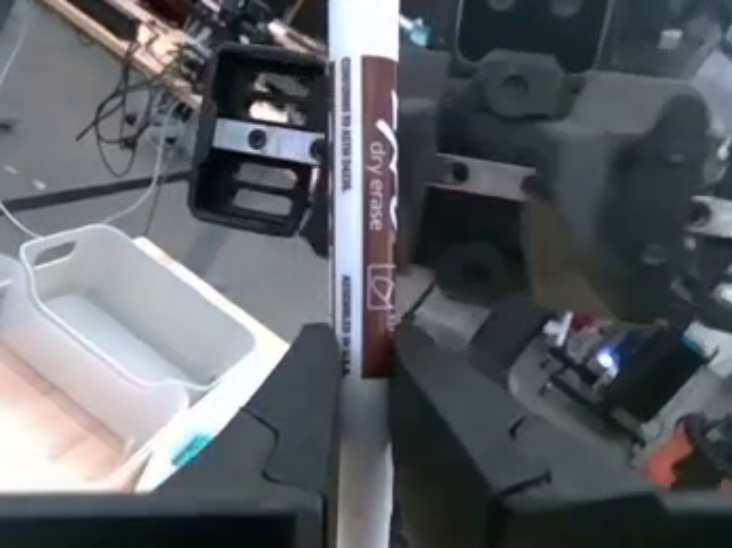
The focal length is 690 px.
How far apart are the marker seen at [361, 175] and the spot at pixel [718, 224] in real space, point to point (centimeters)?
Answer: Estimated: 12.0 cm.
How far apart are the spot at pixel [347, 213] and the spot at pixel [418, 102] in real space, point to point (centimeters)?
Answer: Estimated: 8.2 cm.
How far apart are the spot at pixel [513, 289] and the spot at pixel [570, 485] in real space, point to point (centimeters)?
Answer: Estimated: 14.6 cm.
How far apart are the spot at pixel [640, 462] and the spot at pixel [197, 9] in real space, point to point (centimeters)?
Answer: Estimated: 294.8 cm.
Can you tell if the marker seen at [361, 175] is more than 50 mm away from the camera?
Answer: Yes.
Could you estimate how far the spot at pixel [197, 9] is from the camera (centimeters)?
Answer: About 240.2 cm.
